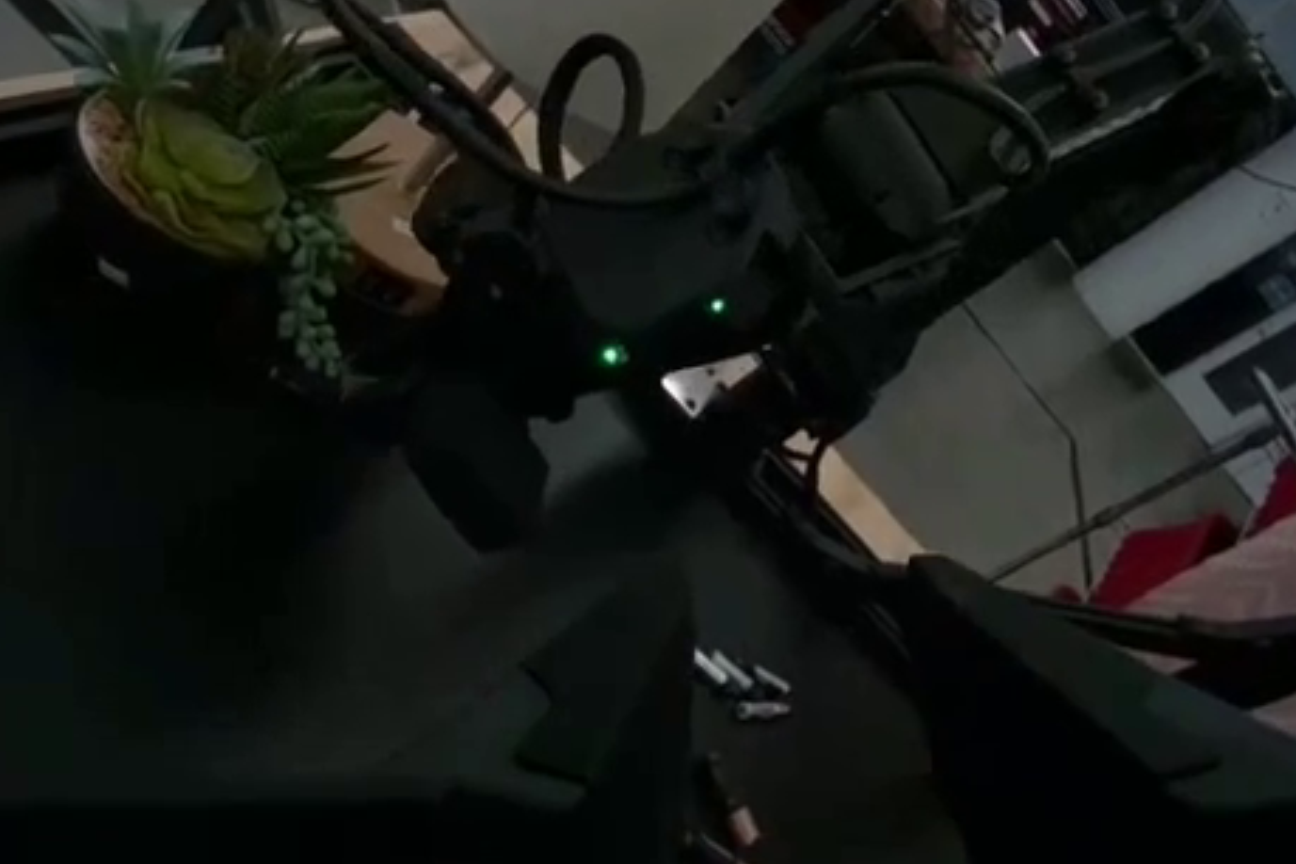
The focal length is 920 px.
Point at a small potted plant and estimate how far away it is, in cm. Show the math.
Position in the image: (218, 168)
Opposite edges: (178, 304), (234, 33)
Size in pixels = √((234 - 178)² + (304 - 33)²) = 277 px
Real size ≈ 12.0 cm
Depth = focal length · real size / size in pixels = 920 · 12.0 / 277 = 39.9 cm
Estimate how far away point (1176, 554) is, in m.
1.68
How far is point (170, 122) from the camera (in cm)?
37.1
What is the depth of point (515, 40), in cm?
41.3
